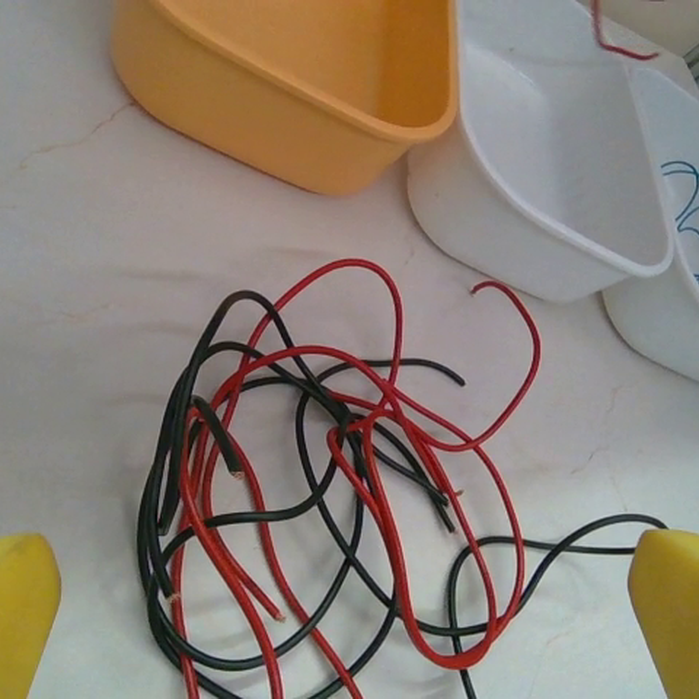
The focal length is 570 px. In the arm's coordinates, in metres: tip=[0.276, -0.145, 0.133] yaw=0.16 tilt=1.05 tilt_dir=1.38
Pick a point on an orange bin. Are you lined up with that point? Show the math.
Orange bin: pixel (313, 91)
Going straight down, the gripper lands at: (159, 609)
Gap right in the image ≈ 0.017 m
Gap up in the image ≈ 0.183 m
Image right, in the arm's axes = (cos(yaw), sin(yaw)) = (cos(0.16), sin(0.16)) = (0.987, 0.159)
Image up, in the arm's axes = (-sin(yaw), cos(yaw)) = (-0.159, 0.987)
Move = gap right × image right + gap up × image up = 0.017 × (0.987, 0.159) + 0.183 × (-0.159, 0.987) = (-0.012, 0.183) m
Target = tip + move = (0.276, -0.145) + (-0.012, 0.183) = (0.264, 0.038) m
Length of the move = √((-0.012)² + 0.183²) = 0.183 m
Lined up (within 0.02 m)? 0.183 ≥ 0.02, so no
